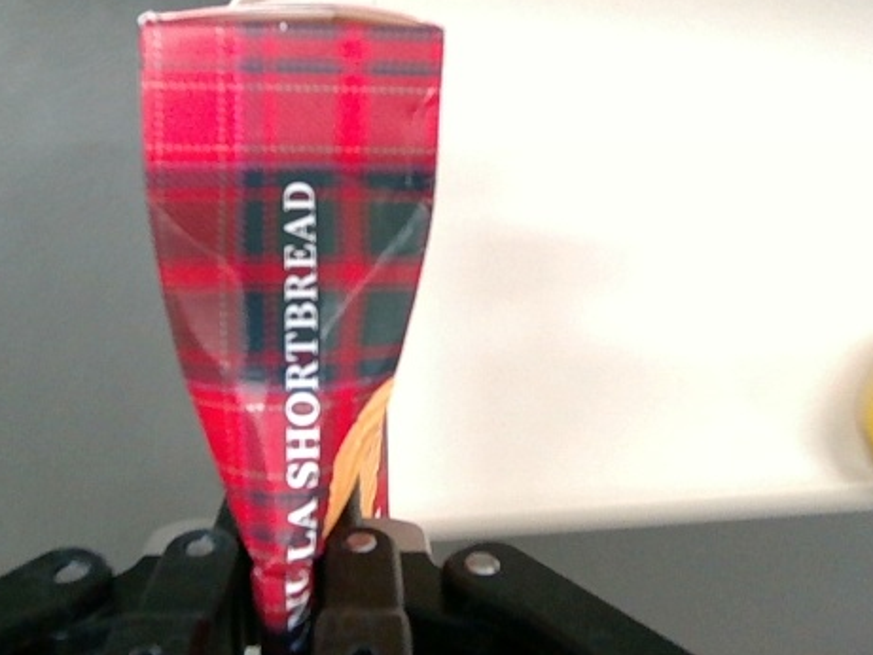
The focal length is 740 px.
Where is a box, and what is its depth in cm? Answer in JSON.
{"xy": [296, 271], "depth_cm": 10.2}
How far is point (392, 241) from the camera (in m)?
0.10
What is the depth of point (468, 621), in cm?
10.4
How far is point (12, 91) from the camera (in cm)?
32.8
